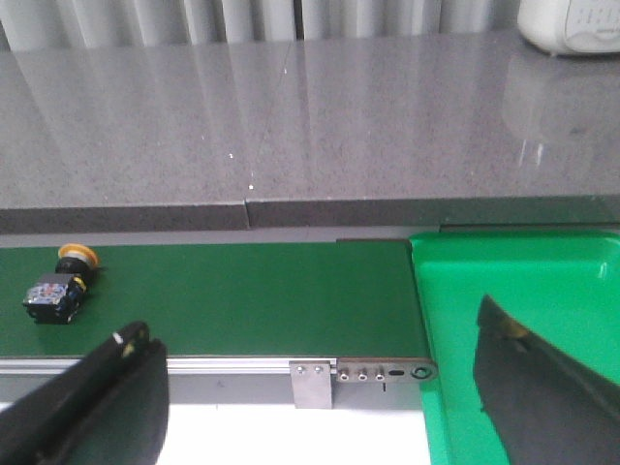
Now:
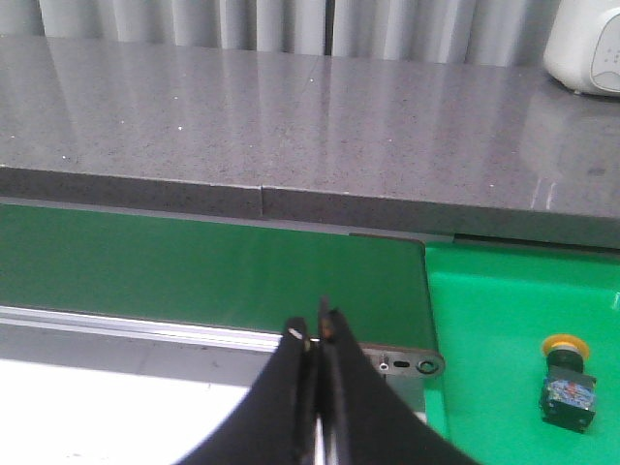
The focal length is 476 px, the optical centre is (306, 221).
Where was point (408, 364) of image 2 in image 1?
[402, 372]
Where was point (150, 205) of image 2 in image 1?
[138, 230]
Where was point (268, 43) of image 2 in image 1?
[238, 31]
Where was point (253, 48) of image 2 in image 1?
[223, 40]
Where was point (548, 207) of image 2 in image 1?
[529, 191]
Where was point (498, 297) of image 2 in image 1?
[487, 282]
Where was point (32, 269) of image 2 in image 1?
[31, 316]
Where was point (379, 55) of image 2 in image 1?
[352, 33]
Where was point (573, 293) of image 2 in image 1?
[560, 269]
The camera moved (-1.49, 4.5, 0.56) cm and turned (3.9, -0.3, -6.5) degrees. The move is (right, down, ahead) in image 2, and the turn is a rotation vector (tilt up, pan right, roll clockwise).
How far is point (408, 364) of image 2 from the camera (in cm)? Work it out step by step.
Match in image 1: (402, 372)
Lens distortion: small
With the camera's turn undone = (402, 372) rotated by (-3.9, 0.3, 6.5) degrees = (387, 419)
Disparity in y = 419 − 364 = 55 px
Pixels from centre = 419 − 221 = 198 px
Depth = (focal length × move down − pixels from centre × move ahead) / disparity = (476 × 4.5 − 198 × 0.56) / 55 = (2142 − 110.88) / 55 = 2031.12 / 55 = 36.9 cm
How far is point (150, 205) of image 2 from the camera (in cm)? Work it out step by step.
Match in image 1: (138, 230)
Lens distortion: small
With the camera's turn undone = (138, 230) rotated by (-3.9, 0.3, 6.5) degrees = (139, 243)
Disparity in y = 243 − 205 = 38 px
Pixels from centre = 243 − 221 = 22 px
Depth = (focal length × move down − pixels from centre × move ahead) / disparity = (476 × 4.5 − 22 × 0.56) / 38 = (2142 − 12.32) / 38 = 2129.68 / 38 = 56.0 cm
